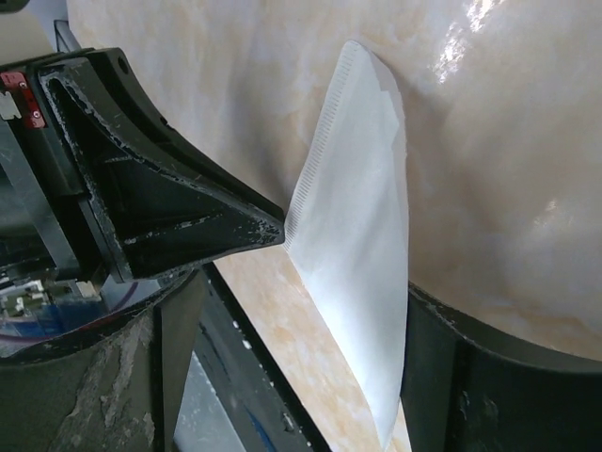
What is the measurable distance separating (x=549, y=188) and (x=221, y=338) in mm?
283

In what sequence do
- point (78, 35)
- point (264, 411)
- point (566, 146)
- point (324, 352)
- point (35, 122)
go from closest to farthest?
point (566, 146)
point (35, 122)
point (324, 352)
point (264, 411)
point (78, 35)

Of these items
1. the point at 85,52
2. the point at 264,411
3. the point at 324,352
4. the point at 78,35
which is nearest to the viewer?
the point at 85,52

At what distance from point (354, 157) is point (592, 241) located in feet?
0.28

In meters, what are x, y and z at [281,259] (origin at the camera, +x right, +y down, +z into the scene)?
(-0.012, 0.018, 0.223)

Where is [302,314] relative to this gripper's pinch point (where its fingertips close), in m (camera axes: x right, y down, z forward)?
(0.005, 0.031, 0.073)

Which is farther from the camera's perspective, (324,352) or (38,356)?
(324,352)

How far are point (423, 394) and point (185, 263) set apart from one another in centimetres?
12.7

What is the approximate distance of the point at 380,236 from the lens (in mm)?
149

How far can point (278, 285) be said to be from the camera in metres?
0.23

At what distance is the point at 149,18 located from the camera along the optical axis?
0.28 metres

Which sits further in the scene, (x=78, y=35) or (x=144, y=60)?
(x=78, y=35)

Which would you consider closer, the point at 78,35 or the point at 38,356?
the point at 38,356

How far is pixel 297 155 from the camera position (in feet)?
0.61

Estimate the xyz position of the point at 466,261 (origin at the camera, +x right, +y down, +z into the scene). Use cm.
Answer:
(5.9, 1.1, 13.1)

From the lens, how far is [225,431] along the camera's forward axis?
0.38 meters

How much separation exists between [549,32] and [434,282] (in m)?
0.09

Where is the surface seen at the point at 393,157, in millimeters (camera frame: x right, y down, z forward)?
(34, -26, 135)

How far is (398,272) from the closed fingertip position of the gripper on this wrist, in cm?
4.2

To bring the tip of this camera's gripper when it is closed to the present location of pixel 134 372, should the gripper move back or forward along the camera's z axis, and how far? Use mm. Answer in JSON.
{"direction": "back", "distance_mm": 63}

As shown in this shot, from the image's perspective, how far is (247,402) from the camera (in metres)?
0.32

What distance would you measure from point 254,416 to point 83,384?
11.09 inches

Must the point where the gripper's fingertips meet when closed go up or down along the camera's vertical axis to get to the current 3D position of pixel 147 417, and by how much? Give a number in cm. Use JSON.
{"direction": "down", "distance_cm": 2.8}

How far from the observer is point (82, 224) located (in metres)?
0.16

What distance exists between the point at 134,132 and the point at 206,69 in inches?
3.95

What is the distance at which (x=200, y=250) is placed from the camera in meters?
0.19

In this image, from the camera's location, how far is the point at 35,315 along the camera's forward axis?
64.5 cm
